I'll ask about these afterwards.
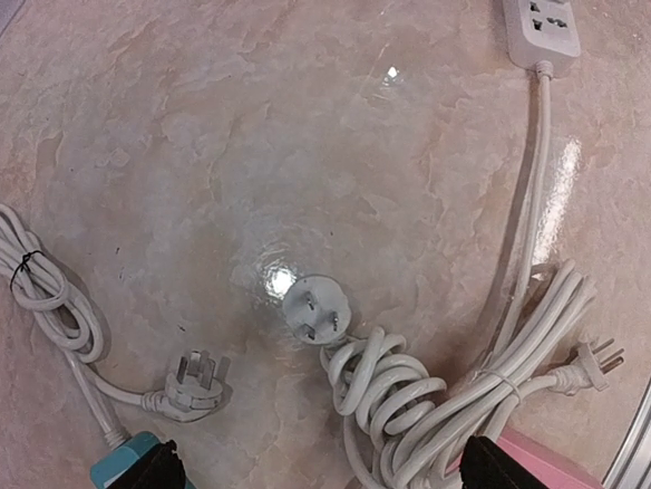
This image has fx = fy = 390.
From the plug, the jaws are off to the left as seen in the photo.
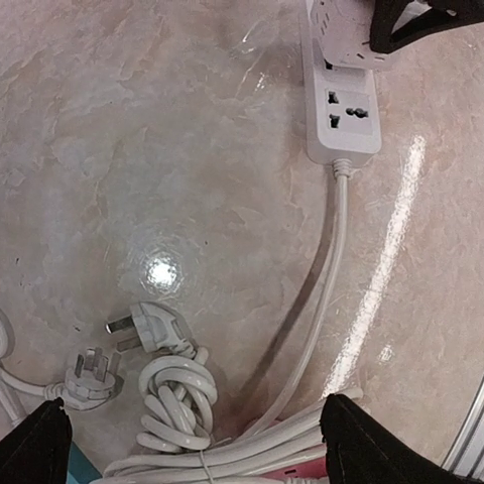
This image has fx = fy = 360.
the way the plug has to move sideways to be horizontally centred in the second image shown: right.
